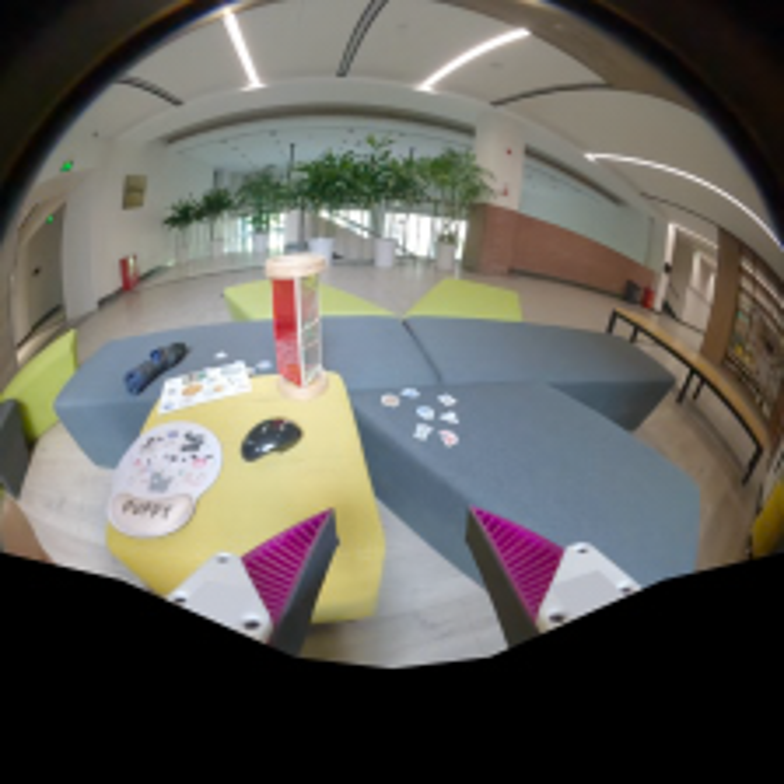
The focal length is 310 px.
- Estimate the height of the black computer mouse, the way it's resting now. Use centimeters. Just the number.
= 2.5
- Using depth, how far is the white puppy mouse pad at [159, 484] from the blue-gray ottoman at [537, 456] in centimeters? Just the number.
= 65.4
